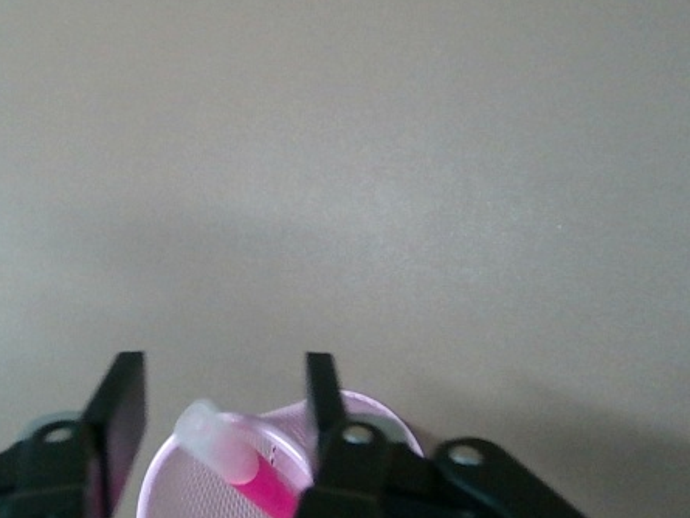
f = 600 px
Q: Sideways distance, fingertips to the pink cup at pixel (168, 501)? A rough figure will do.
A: Left: 3 centimeters.
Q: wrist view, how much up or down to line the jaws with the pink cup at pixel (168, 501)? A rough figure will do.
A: Down: 8 centimeters.
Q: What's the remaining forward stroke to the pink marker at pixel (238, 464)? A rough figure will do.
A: About 4 centimeters.
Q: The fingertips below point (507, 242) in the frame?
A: Yes.
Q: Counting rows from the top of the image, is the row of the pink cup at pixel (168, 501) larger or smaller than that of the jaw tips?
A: Larger.
